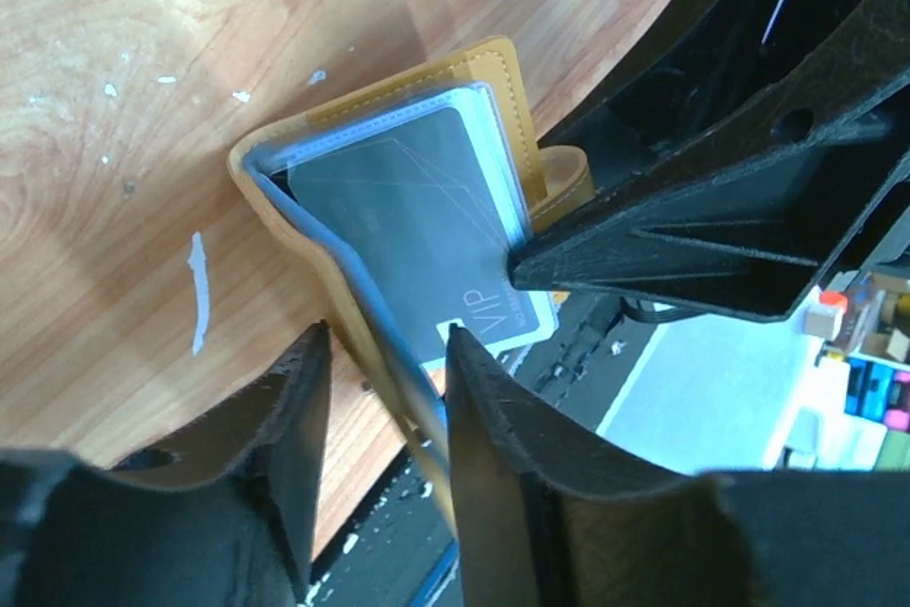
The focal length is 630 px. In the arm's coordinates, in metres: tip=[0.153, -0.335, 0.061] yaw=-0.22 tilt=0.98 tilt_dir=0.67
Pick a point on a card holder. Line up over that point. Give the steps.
Card holder: pixel (552, 169)
Where the gripper would land: (265, 296)
Error right in the image ~ 0.071 m
Error up in the image ~ 0.038 m
Image right, in the arm's axes = (cos(yaw), sin(yaw)) = (cos(-0.22), sin(-0.22)) = (0.976, -0.218)
Image up, in the arm's axes = (-sin(yaw), cos(yaw)) = (0.218, 0.976)
Move = error right * image right + error up * image up = 0.071 * (0.976, -0.218) + 0.038 * (0.218, 0.976) = (0.078, 0.022) m
New position = tip + move = (0.153, -0.335) + (0.078, 0.022) = (0.231, -0.313) m
Distance to move = sqrt(0.078**2 + 0.022**2) = 0.081 m
Already lined up (within 0.02 m)? 0.081 >= 0.02, so no
